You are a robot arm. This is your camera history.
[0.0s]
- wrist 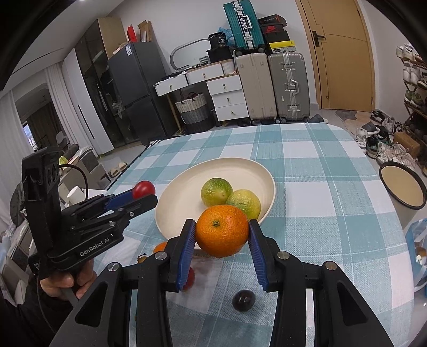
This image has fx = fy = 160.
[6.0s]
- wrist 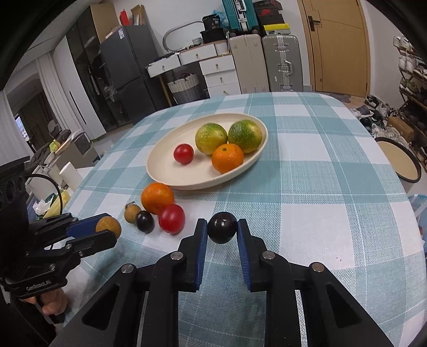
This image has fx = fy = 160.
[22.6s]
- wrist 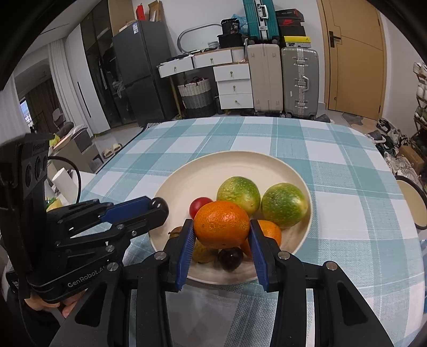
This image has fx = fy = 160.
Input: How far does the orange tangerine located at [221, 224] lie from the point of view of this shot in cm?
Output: about 11 centimeters
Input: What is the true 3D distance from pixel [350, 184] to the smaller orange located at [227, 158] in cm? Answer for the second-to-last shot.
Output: about 17 centimeters
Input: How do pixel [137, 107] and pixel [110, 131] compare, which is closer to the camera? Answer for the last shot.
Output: pixel [137, 107]
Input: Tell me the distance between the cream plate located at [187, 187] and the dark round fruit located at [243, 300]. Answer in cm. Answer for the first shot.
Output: about 24 centimeters
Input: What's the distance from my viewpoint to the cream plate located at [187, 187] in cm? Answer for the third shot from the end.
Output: about 33 centimeters
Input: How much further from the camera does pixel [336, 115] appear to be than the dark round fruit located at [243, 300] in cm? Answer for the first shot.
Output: about 156 centimeters
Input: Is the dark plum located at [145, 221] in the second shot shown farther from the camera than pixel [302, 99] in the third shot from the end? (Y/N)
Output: N
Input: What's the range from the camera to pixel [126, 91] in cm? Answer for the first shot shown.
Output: about 175 centimeters
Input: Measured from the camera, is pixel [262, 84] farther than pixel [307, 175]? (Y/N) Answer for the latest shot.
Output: Y
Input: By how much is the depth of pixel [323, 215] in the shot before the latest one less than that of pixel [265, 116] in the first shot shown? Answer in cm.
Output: 152 centimeters
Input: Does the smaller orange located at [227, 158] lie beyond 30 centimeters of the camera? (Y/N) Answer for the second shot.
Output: N
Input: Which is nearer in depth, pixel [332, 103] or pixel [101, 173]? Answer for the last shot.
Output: pixel [101, 173]
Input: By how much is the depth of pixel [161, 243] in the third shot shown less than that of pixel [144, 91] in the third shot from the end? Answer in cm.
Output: 151 centimeters
